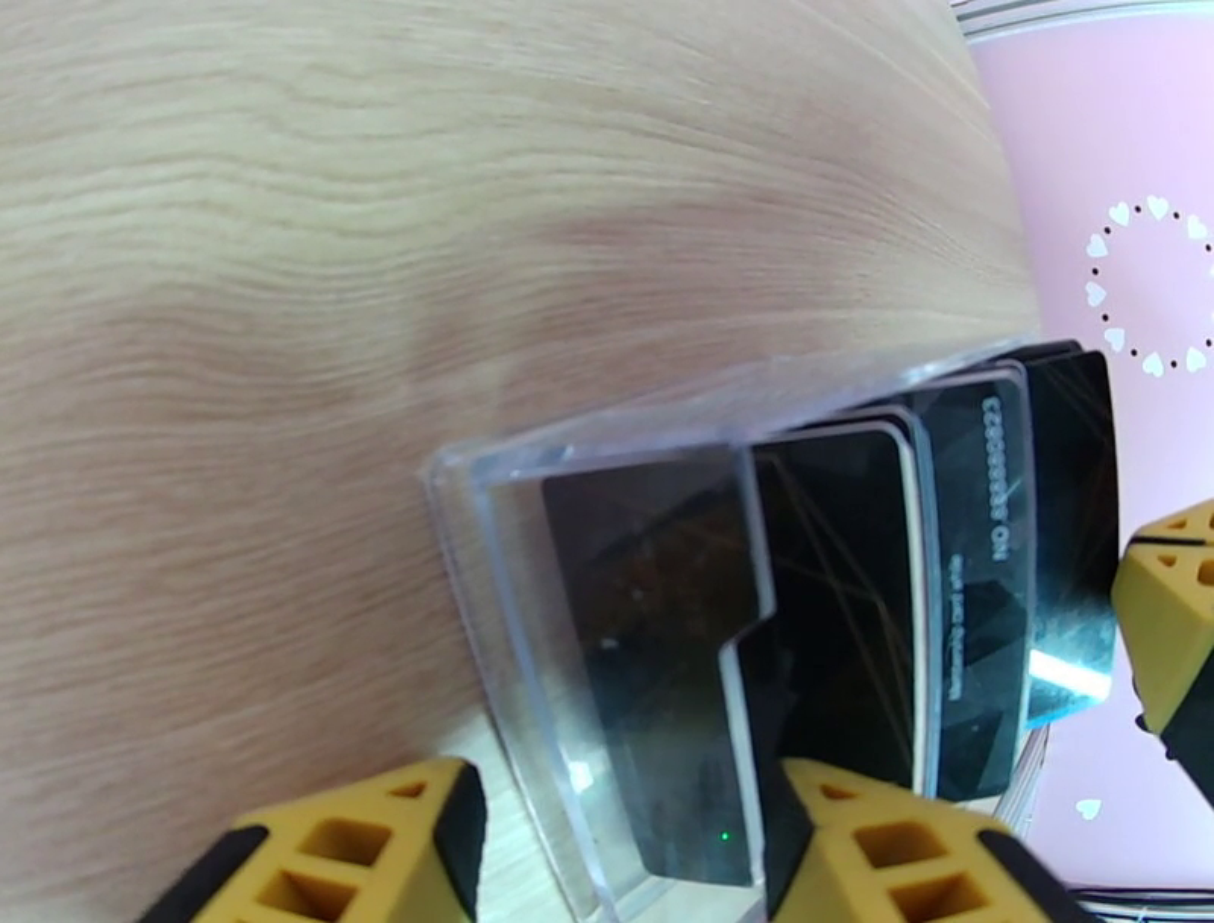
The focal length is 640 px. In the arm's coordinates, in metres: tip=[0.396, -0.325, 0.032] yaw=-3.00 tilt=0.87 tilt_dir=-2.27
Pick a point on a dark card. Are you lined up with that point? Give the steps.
Dark card: at (651, 539)
Where the gripper would land if lowered vertically: (626, 786)
Error right in the image ≈ -0.005 m (measured in the arm's xy plane; from this camera angle, the point appears right of the landing spot)
Error up in the image ≈ 0.039 m
Image right, in the arm's axes = (cos(yaw), sin(yaw)) = (cos(-3.00), sin(-3.00)) = (-0.990, -0.141)
Image up, in the arm's axes = (-sin(yaw), cos(yaw)) = (0.141, -0.990)
Move = error right × image right + error up × image up = -0.005 × (-0.990, -0.141) + 0.039 × (0.141, -0.990) = (0.010, -0.038) m
New position = tip + move = (0.396, -0.325) + (0.010, -0.038) = (0.406, -0.363) m
Length of the move = √(0.010² + (-0.038)²) = 0.039 m
Lined up (within 0.02 m)? 0.039 ≥ 0.02, so no
